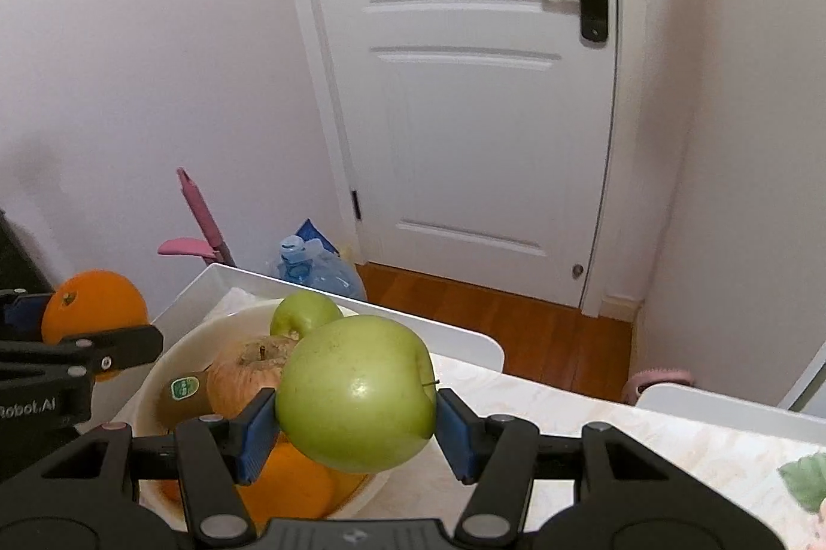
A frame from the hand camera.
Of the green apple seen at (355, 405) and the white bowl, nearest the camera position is the green apple.
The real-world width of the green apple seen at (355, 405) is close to 4.5cm.
